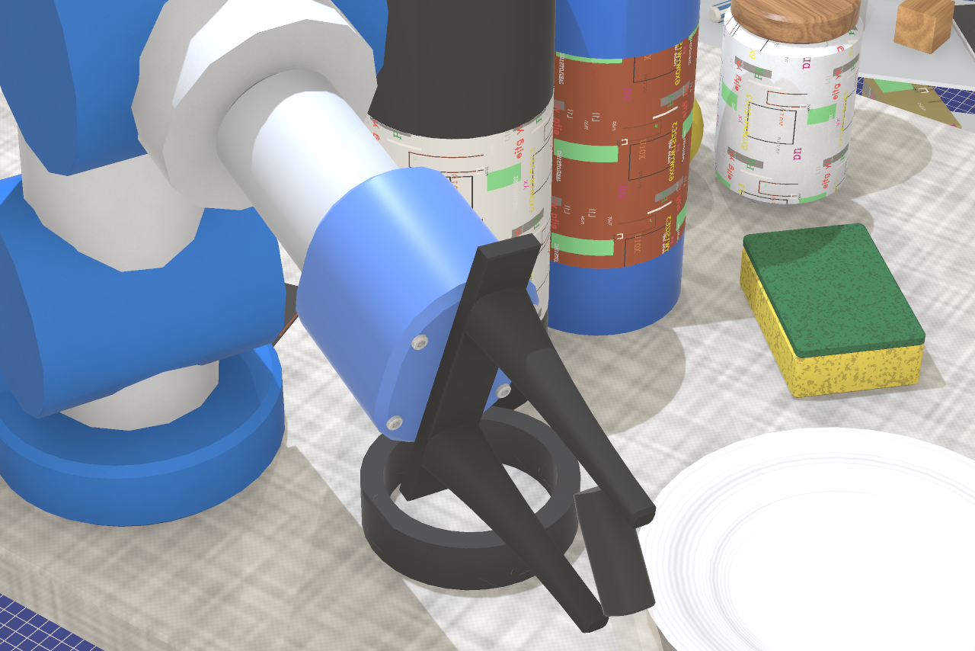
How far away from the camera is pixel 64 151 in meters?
0.743

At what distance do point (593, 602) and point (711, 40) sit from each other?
6.813ft

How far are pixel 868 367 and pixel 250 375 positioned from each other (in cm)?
28.8

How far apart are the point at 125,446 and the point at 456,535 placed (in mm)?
151

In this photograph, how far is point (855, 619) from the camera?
0.945 meters

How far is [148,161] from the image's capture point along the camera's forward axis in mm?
904

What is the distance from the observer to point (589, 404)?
106.5 cm

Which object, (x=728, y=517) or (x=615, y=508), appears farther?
(x=728, y=517)

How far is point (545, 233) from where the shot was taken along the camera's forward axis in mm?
1024

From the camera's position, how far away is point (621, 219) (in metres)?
1.068

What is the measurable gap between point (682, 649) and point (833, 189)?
0.365 m

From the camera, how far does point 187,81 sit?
2.307 feet

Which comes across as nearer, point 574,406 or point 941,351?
point 574,406

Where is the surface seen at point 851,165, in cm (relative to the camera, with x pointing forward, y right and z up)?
(123.2, 19.8, 8.7)

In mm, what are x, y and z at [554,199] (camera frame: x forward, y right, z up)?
(1067, 32, 59)

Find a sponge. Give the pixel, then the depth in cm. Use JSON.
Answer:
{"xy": [831, 310], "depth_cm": 107.4}

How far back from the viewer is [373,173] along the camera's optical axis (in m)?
0.690

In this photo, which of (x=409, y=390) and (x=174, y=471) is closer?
(x=409, y=390)
